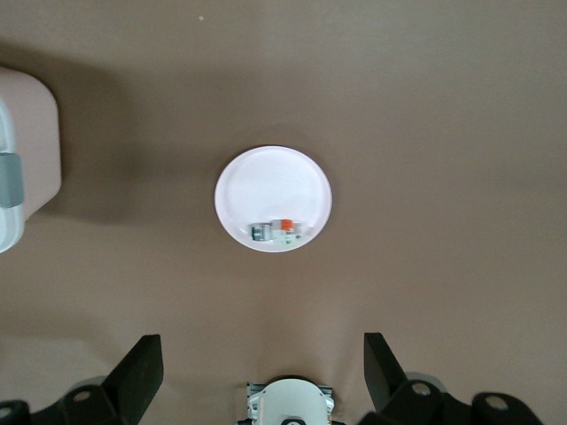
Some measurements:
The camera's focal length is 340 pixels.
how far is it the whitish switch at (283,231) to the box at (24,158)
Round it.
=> About 36 cm
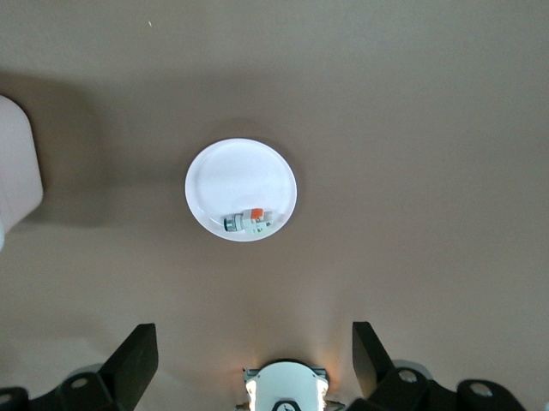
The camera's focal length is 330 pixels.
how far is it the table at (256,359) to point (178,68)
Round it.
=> About 61 cm
